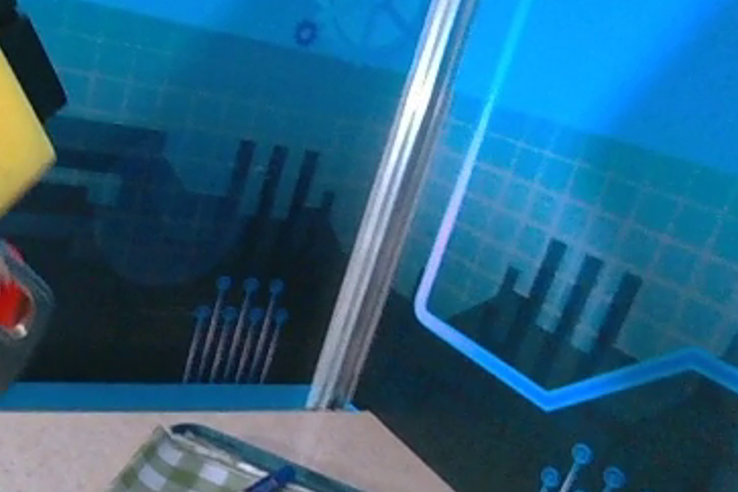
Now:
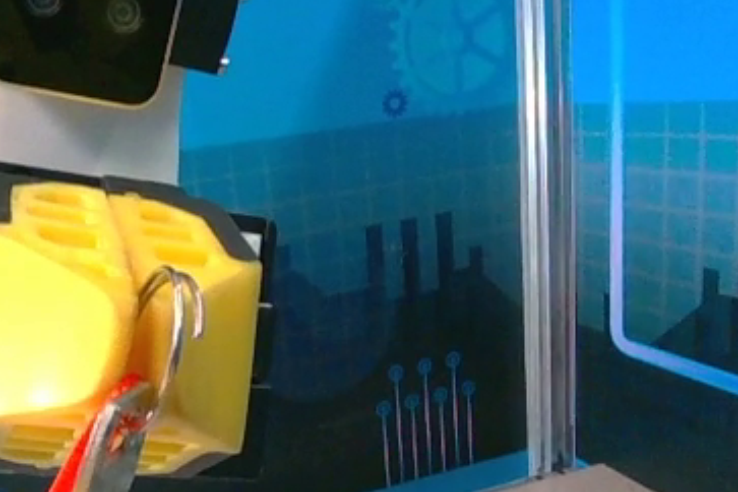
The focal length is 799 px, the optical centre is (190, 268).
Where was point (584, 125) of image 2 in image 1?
[456, 113]
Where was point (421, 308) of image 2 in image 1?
[265, 231]
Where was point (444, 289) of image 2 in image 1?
[290, 220]
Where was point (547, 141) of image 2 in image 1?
[421, 117]
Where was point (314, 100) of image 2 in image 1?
[234, 2]
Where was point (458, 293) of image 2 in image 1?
[300, 228]
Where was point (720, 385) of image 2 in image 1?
[487, 366]
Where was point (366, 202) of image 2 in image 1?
[250, 116]
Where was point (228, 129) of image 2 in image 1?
out of view
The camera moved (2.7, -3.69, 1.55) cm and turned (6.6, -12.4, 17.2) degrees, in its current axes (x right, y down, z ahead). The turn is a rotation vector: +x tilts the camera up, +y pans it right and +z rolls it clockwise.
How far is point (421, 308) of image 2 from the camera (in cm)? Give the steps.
Same point in image 1: (265, 231)
Lens distortion: small
Without the rotation = (265, 231) rotated by (-6.6, 12.4, -17.2) degrees = (442, 274)
Parallax in y = 274 - 308 = -34 px
Pixels from centre = 274 - 268 = 6 px
Depth = (focal length × move down - pixels from centre × move ahead) / parallax = (799 × (-3.69) - 6 × 1.55) / (-34) = (-2948.31 - 9.3) / (-34) = -2957.61 / (-34) = 87.0 cm
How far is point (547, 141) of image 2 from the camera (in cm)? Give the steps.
Same point in image 1: (421, 117)
Lens distortion: small
Without the rotation = (421, 117) rotated by (-6.6, 12.4, -17.2) degrees = (567, 109)
Parallax in y = 109 - 141 = -32 px
Pixels from centre = 109 - 268 = -159 px
Depth = (focal length × move down - pixels from centre × move ahead) / parallax = (799 × (-3.69) - (-159) × 1.55) / (-32) = (-2948.31 - (-246.45)) / (-32) = -2701.86 / (-32) = 84.4 cm
